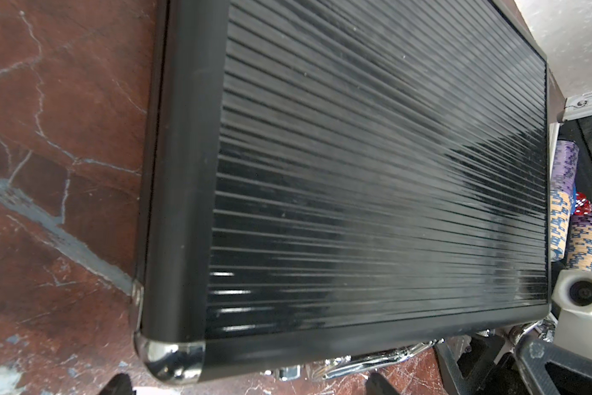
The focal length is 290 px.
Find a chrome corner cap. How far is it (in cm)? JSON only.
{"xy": [172, 365], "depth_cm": 7.6}
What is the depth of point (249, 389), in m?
0.160
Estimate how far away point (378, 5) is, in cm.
13.0
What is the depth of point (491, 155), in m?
0.183
